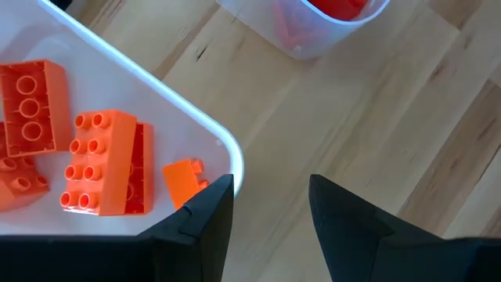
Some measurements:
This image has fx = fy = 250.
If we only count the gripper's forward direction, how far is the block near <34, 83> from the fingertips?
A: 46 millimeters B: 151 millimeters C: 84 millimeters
C: 84 millimeters
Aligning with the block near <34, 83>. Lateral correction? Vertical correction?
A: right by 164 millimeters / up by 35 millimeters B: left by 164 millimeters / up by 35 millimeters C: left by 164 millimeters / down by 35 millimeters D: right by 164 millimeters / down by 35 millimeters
B: left by 164 millimeters / up by 35 millimeters
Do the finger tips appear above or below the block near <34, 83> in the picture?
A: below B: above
A: below
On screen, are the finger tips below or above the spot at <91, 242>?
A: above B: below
A: above
